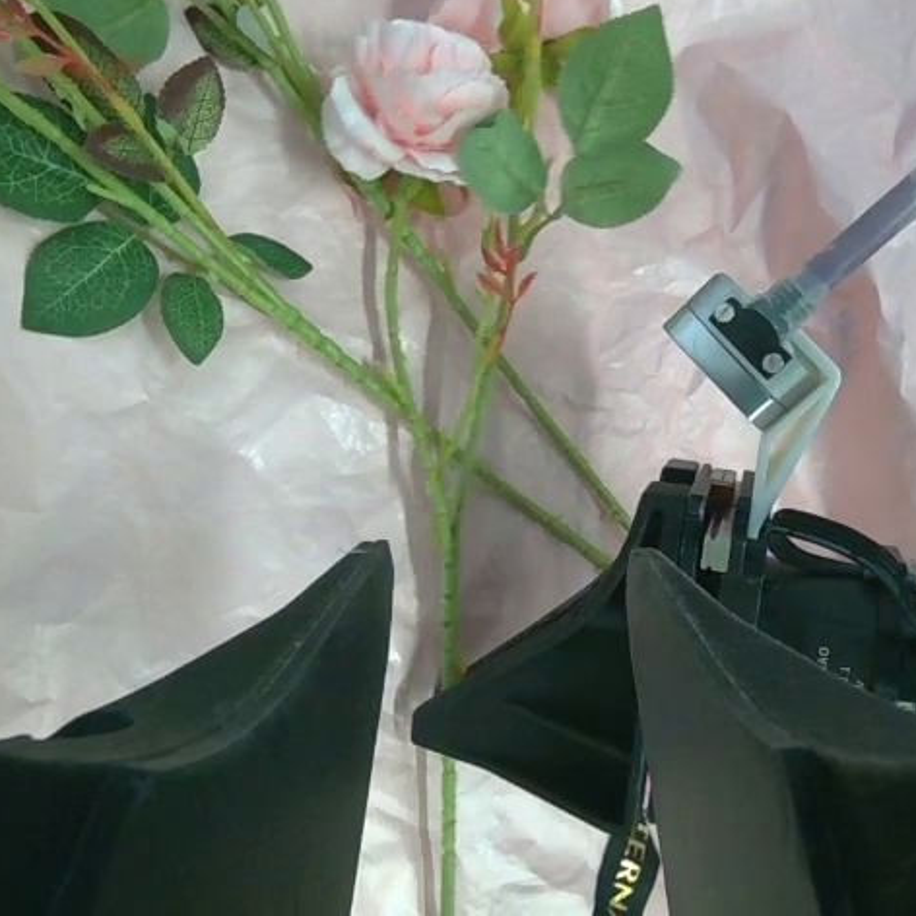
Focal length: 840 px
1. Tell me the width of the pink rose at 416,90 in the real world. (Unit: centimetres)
4.4cm
